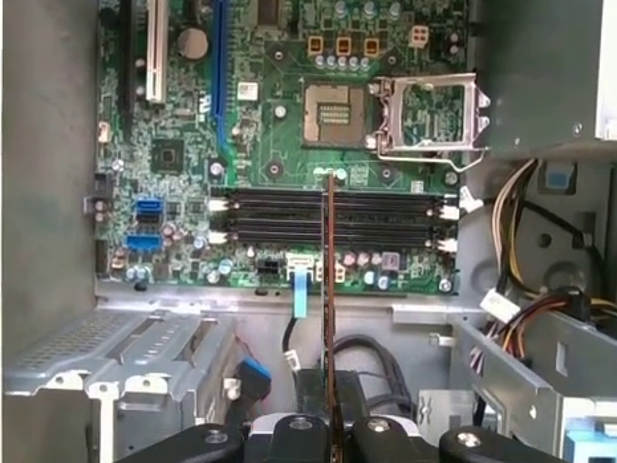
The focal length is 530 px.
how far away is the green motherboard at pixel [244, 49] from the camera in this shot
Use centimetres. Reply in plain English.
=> Seen from the camera, the green motherboard at pixel [244, 49] lies at a depth of 34.8cm.
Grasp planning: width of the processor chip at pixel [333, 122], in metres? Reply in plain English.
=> To grasp the processor chip at pixel [333, 122], the gripper must open about 0.039m.
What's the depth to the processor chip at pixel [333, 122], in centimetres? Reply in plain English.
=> The processor chip at pixel [333, 122] sits 34.9cm from the camera.
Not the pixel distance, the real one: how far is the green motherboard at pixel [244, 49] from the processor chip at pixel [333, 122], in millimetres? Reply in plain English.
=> The green motherboard at pixel [244, 49] and the processor chip at pixel [333, 122] are 76mm apart.
